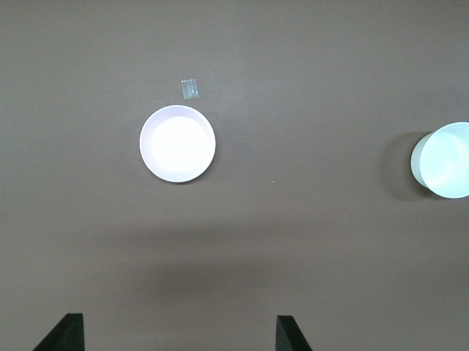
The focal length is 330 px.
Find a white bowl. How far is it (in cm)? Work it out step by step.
Location: (178, 144)
Edge pixels: (177, 105), (177, 182)
Size in the image = 182 − 105 = 77 px
Physical size ≈ 12.5 cm
Distance = focal length × physical size / size in the image = 330 × 12.5 / 77 = 53.6 cm
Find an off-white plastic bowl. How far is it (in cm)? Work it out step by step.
Location: (439, 156)
Edge pixels: (439, 129), (439, 195)
Size in the image = 195 − 129 = 66 px
Physical size ≈ 10.9 cm
Distance = focal length × physical size / size in the image = 330 × 10.9 / 66 = 54.5 cm
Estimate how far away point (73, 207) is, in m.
0.572
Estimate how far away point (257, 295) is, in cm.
58.9
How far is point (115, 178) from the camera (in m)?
0.563
